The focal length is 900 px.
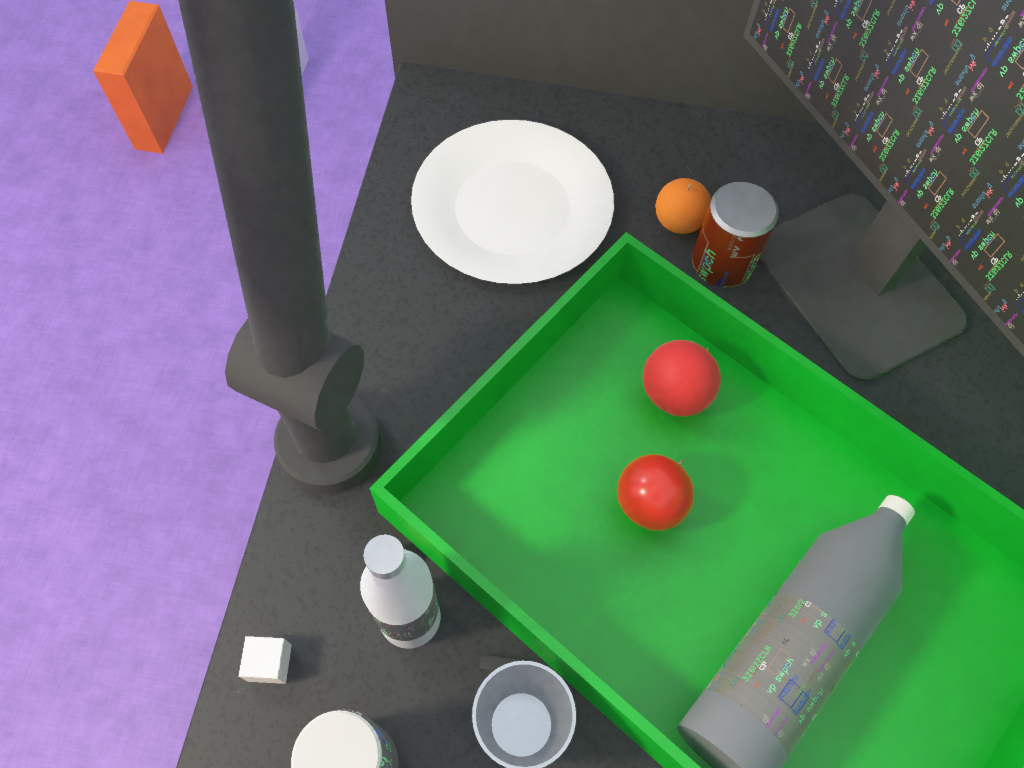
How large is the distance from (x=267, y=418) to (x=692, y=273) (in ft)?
3.158

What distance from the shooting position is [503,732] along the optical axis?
831mm

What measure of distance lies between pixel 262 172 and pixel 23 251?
156.4 centimetres

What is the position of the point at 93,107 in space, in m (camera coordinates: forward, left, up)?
(2.043, 0.955, 0.631)

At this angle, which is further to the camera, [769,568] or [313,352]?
[769,568]

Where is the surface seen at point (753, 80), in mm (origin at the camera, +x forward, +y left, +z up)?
(1123, -303, 381)

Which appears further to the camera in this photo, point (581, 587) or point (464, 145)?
point (464, 145)

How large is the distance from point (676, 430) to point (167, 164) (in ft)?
4.841

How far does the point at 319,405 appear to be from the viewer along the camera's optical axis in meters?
0.753

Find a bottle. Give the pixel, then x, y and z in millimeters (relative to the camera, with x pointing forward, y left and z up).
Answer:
[801,644], at (785, -254, -229)

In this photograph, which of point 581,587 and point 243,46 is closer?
point 243,46

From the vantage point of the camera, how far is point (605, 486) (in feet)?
3.081

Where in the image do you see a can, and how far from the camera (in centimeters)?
(734,234), 95.8 centimeters

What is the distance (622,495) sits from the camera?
2.894 feet

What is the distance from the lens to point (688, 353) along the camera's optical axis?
3.014ft

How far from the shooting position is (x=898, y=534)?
857 mm

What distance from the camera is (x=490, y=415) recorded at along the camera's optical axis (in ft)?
3.191

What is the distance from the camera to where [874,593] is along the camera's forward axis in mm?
811

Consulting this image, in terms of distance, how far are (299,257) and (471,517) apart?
377 millimetres
